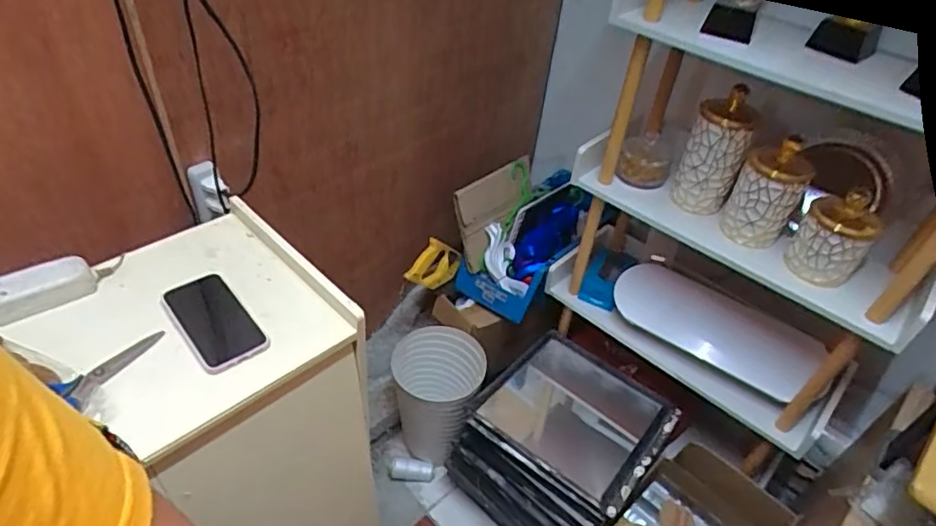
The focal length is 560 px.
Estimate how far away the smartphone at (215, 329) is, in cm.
65.7
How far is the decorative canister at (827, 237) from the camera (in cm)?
92.7
